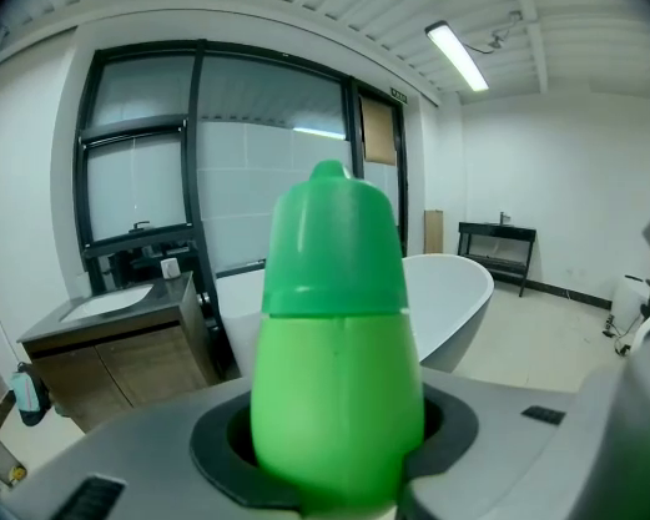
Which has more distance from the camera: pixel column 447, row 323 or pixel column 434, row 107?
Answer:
Pixel column 434, row 107.
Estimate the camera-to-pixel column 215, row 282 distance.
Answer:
1.41 metres.
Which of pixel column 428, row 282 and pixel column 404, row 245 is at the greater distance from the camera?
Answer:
Pixel column 404, row 245.
